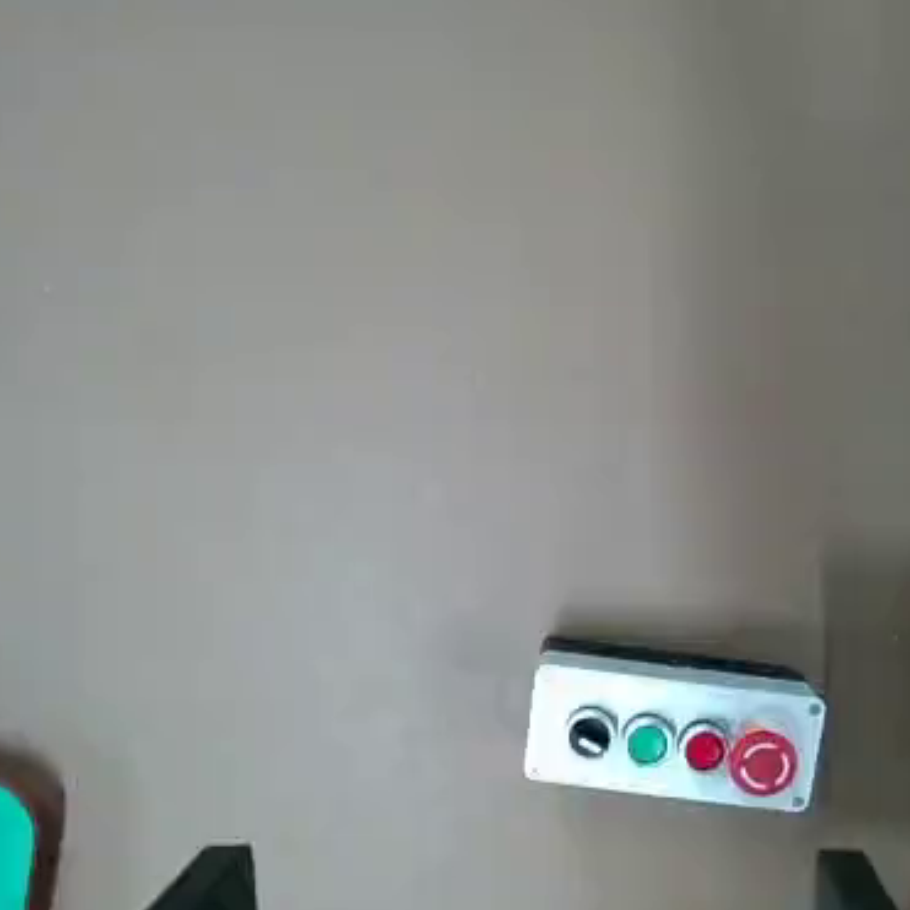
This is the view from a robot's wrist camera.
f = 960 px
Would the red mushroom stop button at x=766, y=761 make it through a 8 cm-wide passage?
yes
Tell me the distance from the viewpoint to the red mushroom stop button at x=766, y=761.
The red mushroom stop button at x=766, y=761 has a depth from the camera of 53.9 cm.
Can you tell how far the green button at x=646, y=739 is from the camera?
The green button at x=646, y=739 is at a depth of 54.6 cm.
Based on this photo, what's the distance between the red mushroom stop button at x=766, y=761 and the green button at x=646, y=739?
Straight-line distance, the red mushroom stop button at x=766, y=761 to the green button at x=646, y=739: 6.9 cm.
